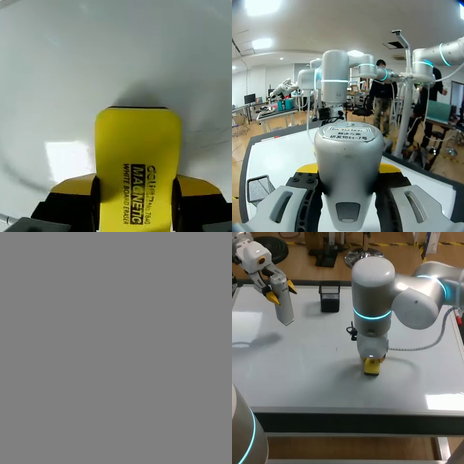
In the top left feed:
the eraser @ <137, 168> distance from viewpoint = 0.103 m.
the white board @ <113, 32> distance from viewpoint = 0.134 m.
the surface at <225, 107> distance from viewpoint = 0.127 m.
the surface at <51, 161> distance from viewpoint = 0.156 m.
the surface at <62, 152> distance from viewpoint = 0.153 m.
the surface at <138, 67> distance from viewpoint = 0.134 m.
